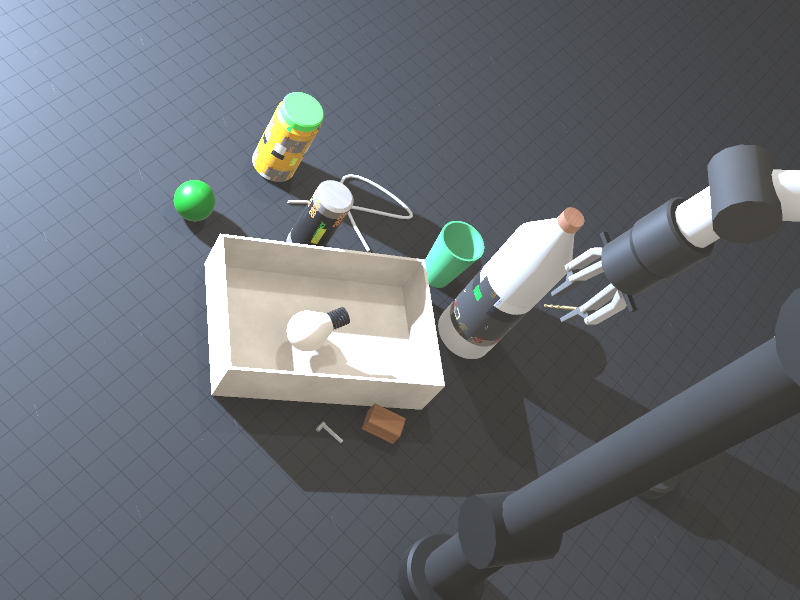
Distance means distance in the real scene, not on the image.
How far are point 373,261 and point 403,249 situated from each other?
0.408 feet

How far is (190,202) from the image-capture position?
1578 millimetres

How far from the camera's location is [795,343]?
2.958 feet

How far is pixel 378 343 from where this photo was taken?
5.394 ft

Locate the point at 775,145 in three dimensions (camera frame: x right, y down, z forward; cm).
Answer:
(73.2, -30.1, 227.7)

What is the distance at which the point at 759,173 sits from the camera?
3.843 ft

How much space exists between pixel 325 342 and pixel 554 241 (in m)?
0.347

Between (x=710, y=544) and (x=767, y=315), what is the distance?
0.485m

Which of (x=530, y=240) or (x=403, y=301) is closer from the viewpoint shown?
(x=530, y=240)

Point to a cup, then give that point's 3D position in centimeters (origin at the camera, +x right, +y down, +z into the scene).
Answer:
[455, 244], at (8.2, -8.2, 173.3)

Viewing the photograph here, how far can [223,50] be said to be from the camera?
180.7cm

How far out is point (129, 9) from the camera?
177.1 cm

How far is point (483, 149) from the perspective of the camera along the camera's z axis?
1934 millimetres

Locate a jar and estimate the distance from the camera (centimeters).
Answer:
(288,137), 163.0 centimeters

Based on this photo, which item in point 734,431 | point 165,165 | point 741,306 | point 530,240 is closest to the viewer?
point 734,431

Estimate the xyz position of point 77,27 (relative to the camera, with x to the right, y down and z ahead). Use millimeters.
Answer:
(-473, -399, 1712)

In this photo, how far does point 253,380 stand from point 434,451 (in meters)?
0.281

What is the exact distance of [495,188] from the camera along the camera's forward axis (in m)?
1.900

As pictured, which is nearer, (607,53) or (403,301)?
(403,301)
